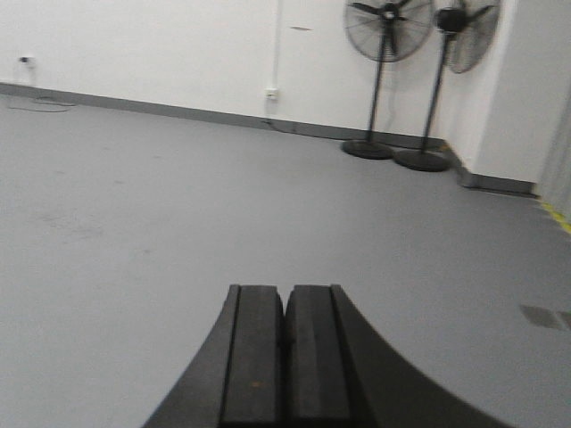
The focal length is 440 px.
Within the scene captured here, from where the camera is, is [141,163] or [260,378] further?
[141,163]

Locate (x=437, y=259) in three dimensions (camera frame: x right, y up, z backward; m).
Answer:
(0.675, -0.264, -1.961)

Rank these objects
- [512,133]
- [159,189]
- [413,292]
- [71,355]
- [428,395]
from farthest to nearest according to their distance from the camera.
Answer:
[512,133] → [159,189] → [413,292] → [71,355] → [428,395]

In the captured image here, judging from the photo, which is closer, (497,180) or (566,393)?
(566,393)

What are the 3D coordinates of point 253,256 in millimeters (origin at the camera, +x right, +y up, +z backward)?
(-129, -238, -1841)

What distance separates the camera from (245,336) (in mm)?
119

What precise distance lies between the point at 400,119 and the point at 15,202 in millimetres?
2574

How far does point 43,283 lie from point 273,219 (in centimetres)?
100.8

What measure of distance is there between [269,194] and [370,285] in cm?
89.2

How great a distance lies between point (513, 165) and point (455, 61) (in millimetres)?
814

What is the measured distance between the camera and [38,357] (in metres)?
1.261

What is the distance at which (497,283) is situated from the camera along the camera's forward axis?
1817 mm

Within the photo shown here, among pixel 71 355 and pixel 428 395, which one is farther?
pixel 71 355

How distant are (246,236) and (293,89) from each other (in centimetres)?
180.1

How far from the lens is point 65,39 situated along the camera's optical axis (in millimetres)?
3543

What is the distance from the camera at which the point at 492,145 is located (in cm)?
265.8

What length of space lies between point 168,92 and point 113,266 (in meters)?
2.235

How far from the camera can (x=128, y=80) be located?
360.8 centimetres

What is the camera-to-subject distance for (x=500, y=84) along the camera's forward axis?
2515mm

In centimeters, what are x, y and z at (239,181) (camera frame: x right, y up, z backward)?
(-26.2, 10.4, -255.4)

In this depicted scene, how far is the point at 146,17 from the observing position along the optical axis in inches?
133.14

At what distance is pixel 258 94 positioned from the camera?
3.499 metres

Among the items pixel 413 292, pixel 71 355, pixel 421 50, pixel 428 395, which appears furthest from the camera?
pixel 421 50
